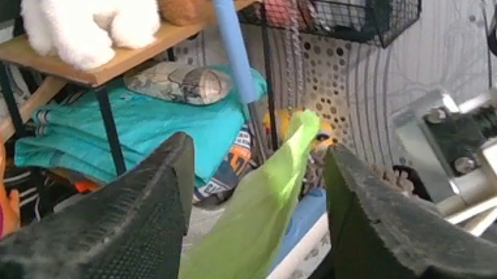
how much do we shift the wrist sideways to center the fingers on the trash bag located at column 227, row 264
(Unit: mm) Answer in a sentence. My estimate is 12 millimetres to the left.
